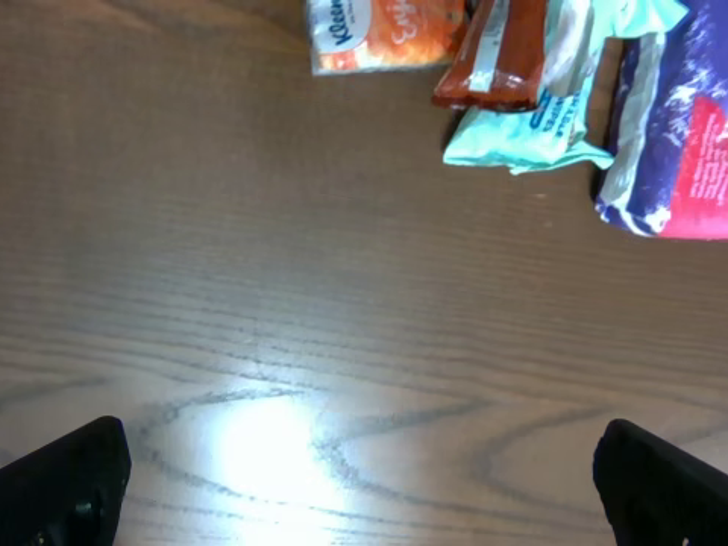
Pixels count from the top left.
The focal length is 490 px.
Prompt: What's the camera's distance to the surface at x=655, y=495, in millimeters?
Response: 78

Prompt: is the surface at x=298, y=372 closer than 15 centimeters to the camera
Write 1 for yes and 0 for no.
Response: 0

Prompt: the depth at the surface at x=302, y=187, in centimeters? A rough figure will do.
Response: 26

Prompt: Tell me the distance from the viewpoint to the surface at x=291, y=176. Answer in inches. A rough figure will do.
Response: 10

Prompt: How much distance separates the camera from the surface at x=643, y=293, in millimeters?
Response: 306

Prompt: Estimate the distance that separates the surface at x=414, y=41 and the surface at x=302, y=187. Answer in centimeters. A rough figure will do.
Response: 9

